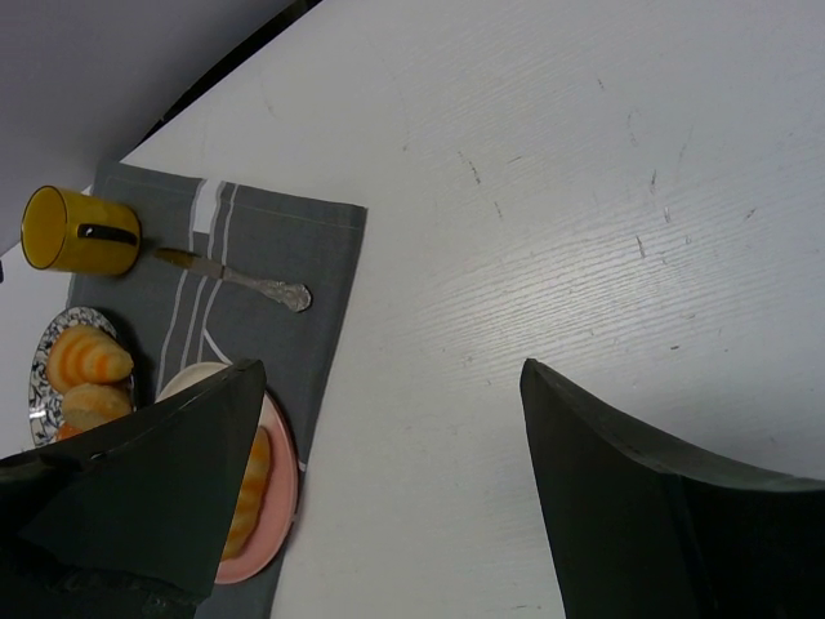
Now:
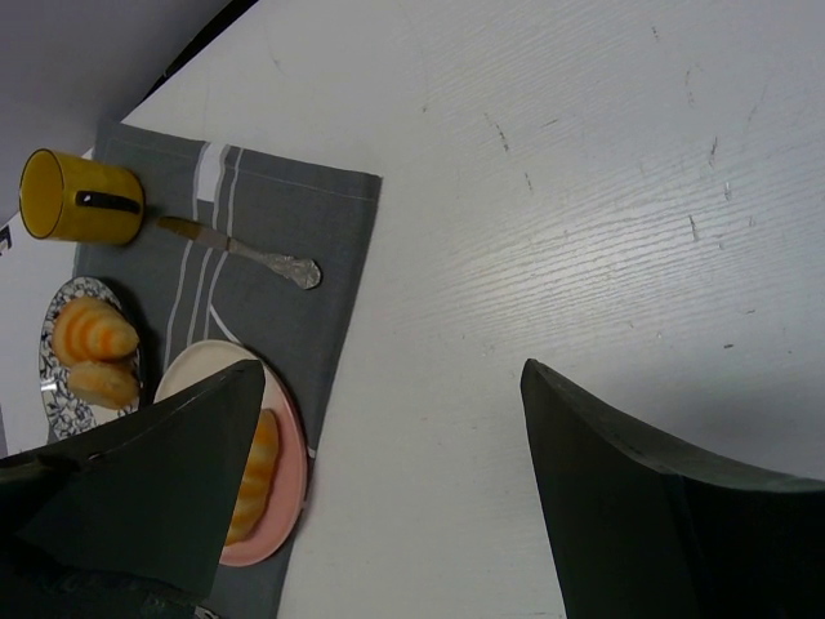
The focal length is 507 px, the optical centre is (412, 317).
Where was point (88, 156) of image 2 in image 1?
[87, 193]
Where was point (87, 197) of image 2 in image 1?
[88, 230]
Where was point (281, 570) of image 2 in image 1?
[271, 585]
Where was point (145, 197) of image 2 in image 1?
[141, 231]
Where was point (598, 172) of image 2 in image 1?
[558, 200]
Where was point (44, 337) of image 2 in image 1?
[35, 367]
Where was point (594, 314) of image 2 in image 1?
[559, 324]
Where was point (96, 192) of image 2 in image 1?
[97, 225]
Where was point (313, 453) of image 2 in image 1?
[304, 466]
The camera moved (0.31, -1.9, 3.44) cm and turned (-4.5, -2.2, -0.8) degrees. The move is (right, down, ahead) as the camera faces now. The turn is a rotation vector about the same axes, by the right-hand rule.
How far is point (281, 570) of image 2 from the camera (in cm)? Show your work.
Same point in image 1: (271, 585)
Lens distortion: small
With the camera's turn undone = (271, 585) rotated by (4.5, 2.2, 0.8) degrees = (293, 532)
Parallax in y = 532 − 570 = -38 px
Pixels from centre = 532 − 317 = 215 px
Depth = (focal length × move down − pixels from centre × move ahead) / parallax = (507 × (-1.9) − 215 × 3.44) / (-38) = (-963.3 − 739.6) / (-38) = -1702.9 / (-38) = 44.8 cm
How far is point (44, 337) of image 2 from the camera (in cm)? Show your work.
Same point in image 1: (35, 367)
Lens distortion: small
With the camera's turn undone = (35, 367) rotated by (4.5, 2.2, 0.8) degrees = (66, 321)
Parallax in x = 66 − 44 = 22 px
Pixels from centre = 66 − 412 = -346 px
Depth = (focal length × move right − pixels from centre × move ahead) / parallax = (507 × 0.31 − (-346) × 3.44) / 22 = (157.17 − (-1190.24)) / 22 = 1347.41 / 22 = 61.2 cm
